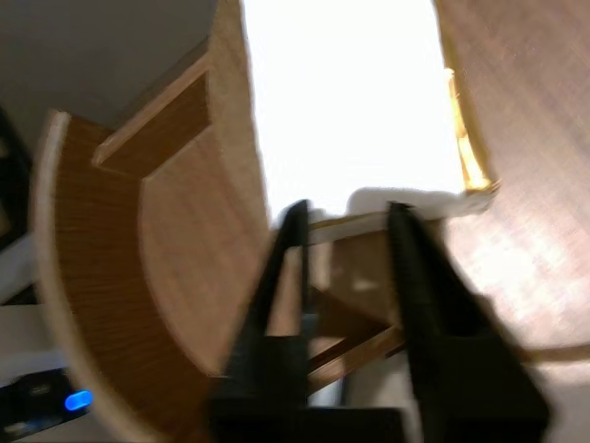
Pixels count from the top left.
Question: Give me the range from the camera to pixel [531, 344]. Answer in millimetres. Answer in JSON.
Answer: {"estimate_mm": 200}

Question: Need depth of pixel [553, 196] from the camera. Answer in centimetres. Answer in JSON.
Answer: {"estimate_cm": 20.6}

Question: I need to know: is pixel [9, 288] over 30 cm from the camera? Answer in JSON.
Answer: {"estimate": true}

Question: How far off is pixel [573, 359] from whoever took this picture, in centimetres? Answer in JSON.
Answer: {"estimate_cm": 19.2}

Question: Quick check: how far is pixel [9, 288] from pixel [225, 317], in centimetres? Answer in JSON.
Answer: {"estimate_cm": 25.4}

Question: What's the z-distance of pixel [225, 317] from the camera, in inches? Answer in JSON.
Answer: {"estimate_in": 14.5}

